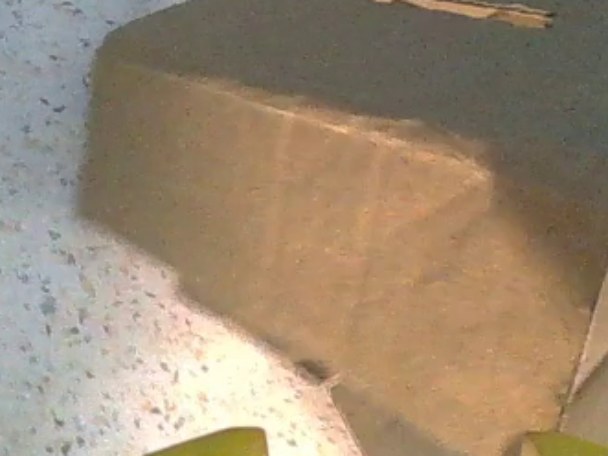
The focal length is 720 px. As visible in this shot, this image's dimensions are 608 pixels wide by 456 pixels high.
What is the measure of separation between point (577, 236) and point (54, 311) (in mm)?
154

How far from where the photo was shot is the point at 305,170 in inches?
5.79

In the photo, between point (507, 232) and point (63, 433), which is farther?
point (63, 433)

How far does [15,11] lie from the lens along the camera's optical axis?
0.732ft

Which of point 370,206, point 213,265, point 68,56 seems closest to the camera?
point 370,206

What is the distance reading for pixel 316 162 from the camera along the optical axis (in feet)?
0.47

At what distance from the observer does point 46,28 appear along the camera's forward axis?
22.7cm

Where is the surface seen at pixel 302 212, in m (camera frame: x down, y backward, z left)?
(-0.003, -0.152, 0.000)

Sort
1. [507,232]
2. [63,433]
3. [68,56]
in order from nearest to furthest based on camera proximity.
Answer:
[507,232], [63,433], [68,56]

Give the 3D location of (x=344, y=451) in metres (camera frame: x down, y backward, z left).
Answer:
(0.075, -0.244, -0.014)

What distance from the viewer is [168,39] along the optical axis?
0.20 m

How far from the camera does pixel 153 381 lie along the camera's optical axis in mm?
220

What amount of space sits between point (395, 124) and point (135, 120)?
0.09m

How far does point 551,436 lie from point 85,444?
0.16 m

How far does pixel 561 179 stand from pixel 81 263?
0.15m

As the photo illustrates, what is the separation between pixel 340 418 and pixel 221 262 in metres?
0.09

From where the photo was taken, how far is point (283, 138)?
0.491ft

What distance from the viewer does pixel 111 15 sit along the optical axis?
23.7 centimetres

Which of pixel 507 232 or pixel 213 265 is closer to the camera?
pixel 507 232

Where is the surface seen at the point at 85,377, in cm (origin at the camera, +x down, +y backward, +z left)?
(4.2, -21.1, 6.1)

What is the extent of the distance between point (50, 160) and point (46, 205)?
1.3cm

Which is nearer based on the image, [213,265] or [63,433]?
[213,265]

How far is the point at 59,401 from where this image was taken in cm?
20.7
